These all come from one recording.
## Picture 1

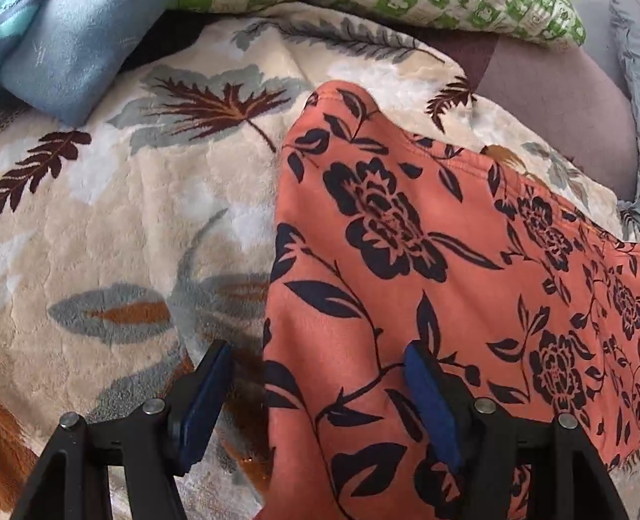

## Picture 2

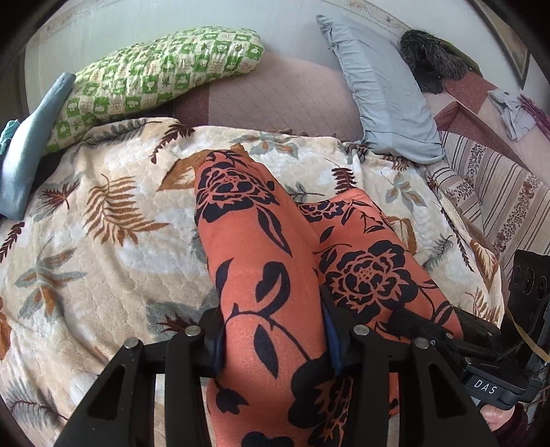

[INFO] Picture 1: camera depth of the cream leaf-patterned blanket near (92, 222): 5.6 inches
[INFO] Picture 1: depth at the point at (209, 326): 5.0 inches
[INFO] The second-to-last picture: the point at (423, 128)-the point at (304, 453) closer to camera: the point at (304, 453)
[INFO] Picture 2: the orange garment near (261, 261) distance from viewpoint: 4.1 inches
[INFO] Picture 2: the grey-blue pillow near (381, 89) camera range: 16.5 inches
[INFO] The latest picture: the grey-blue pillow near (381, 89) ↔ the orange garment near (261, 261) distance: 23.7 inches
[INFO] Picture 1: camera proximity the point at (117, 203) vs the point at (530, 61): the point at (117, 203)
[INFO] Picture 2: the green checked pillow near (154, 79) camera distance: 11.8 inches
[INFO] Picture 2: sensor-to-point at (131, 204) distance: 10.5 inches
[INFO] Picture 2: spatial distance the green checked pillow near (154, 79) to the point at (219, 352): 19.8 inches
